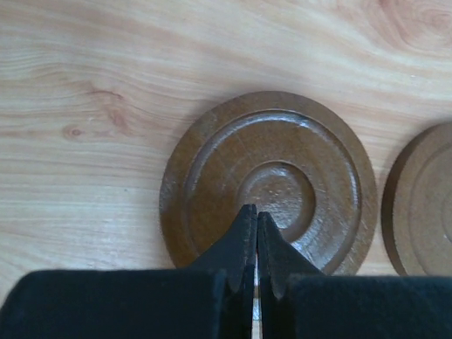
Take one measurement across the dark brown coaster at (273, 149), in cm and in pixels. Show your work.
Real span ≈ 10.5 cm
Opposite edges: (164, 176), (374, 185)
Apparent span = √((374 - 164)² + (185 - 176)²) = 210 px
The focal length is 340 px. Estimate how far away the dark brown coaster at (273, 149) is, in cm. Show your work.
Depth = focal length · real span / apparent span = 340 · 10.5 / 210 = 17.0 cm
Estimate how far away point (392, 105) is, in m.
0.192
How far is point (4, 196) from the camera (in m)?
0.143
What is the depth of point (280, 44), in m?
0.176
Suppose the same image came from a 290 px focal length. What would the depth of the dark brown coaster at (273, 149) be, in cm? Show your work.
Depth = focal length · real span / apparent span = 290 · 10.5 / 210 = 14.5 cm
